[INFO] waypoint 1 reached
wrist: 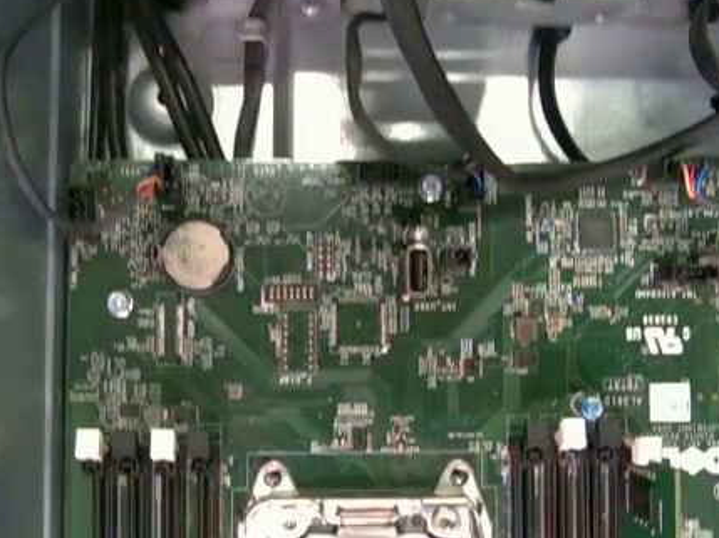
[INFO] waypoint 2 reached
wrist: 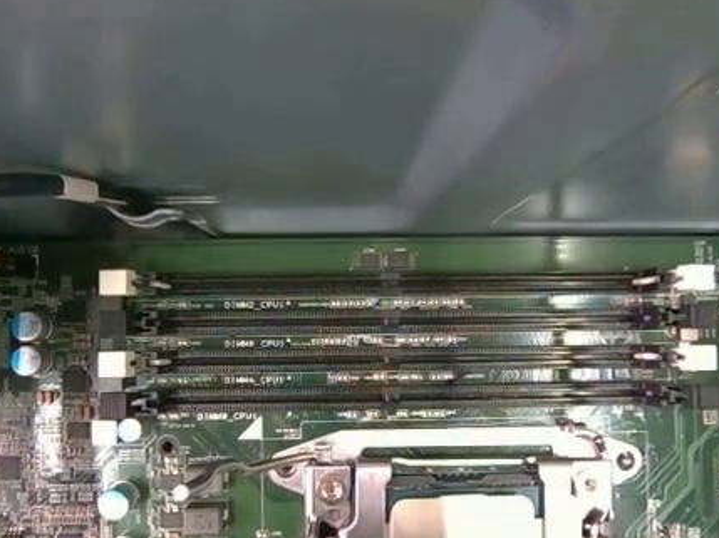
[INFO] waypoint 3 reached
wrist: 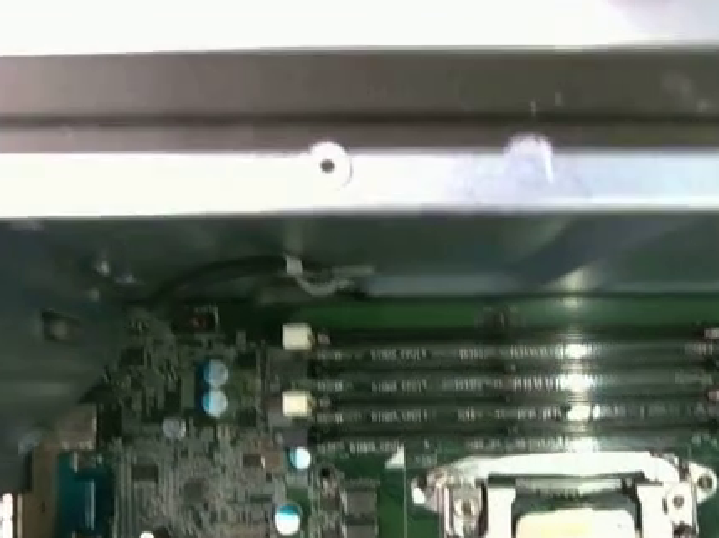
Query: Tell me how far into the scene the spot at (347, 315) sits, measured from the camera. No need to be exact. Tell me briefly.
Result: Approximately 224 millimeters.
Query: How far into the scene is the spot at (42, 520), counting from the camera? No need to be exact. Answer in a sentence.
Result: Its depth is about 186 millimeters.
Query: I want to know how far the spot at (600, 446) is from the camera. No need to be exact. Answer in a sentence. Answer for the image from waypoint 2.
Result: It's roughly 182 millimeters from the lens.
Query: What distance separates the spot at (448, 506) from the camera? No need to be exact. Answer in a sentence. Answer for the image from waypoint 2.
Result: Its depth is about 173 millimeters.
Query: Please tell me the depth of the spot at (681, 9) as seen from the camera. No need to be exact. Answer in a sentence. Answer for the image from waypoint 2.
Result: The depth is 69 millimeters.
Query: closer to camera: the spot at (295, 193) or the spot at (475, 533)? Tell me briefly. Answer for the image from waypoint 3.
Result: Going with the spot at (295, 193).
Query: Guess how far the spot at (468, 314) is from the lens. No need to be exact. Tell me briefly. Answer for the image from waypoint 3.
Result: Maybe 227 millimeters.
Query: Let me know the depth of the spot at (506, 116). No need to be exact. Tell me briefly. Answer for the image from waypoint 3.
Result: Around 77 millimeters.
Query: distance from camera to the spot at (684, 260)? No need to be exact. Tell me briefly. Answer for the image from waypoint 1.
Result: 213 millimeters from the camera.
